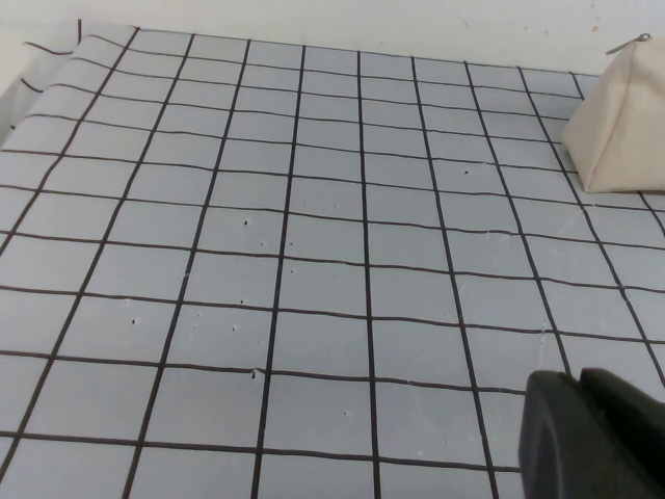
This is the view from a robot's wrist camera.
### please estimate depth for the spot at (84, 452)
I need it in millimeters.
Approx. 336mm

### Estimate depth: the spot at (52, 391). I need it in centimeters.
Approx. 36.2cm

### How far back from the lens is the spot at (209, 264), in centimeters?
Approx. 45.4cm

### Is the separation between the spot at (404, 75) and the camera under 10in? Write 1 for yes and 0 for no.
0

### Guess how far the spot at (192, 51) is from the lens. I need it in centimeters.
Approx. 72.1cm

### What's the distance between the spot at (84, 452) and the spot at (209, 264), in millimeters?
Approx. 160mm

